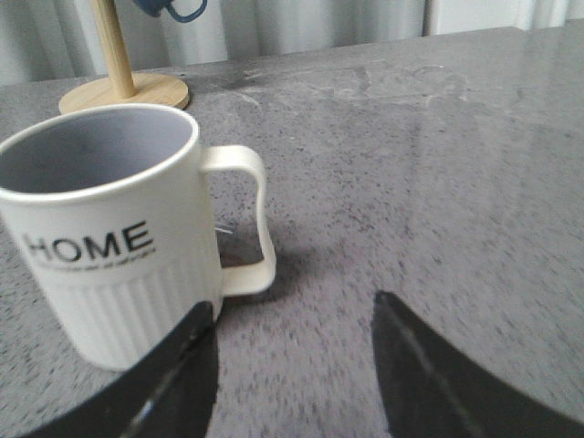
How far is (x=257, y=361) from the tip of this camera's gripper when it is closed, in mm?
85

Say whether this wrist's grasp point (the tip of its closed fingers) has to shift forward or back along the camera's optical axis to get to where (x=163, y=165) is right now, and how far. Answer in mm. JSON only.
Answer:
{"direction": "forward", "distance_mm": 37}

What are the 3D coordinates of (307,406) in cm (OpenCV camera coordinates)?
(0.5, 7.7, 17.5)

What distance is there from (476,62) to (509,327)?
1.298 feet

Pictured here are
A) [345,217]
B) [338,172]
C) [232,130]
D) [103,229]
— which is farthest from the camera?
[232,130]

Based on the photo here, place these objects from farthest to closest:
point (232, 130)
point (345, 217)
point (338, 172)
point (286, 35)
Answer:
1. point (286, 35)
2. point (232, 130)
3. point (338, 172)
4. point (345, 217)

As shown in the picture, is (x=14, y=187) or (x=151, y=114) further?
(x=151, y=114)

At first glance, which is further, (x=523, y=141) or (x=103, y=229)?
(x=523, y=141)

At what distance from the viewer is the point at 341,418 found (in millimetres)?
170

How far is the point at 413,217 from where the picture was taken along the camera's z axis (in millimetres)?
274

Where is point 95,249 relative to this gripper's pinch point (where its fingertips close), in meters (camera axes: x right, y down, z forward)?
(-0.068, -0.018, 0.035)

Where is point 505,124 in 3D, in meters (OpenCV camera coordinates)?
(0.174, -0.070, 0.373)

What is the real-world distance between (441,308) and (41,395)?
0.178 meters

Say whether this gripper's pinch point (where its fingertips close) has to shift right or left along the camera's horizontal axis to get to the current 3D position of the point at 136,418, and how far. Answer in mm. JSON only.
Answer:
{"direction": "left", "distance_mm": 27}

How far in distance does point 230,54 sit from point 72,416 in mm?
572

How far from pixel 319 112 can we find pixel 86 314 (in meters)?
0.298

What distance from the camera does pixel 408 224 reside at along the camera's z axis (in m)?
0.269

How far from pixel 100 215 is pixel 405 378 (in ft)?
0.344

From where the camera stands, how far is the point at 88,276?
0.523ft

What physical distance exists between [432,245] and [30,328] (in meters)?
0.210

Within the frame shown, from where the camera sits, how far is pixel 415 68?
508 millimetres

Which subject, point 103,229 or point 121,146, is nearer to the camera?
point 103,229

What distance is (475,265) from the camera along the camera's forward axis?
23.5cm

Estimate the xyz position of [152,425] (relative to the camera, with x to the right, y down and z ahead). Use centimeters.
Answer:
(-2.5, 3.8, 8.0)

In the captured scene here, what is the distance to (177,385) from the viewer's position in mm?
90

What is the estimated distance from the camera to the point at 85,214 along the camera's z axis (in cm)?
14.3

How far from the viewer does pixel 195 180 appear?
171mm
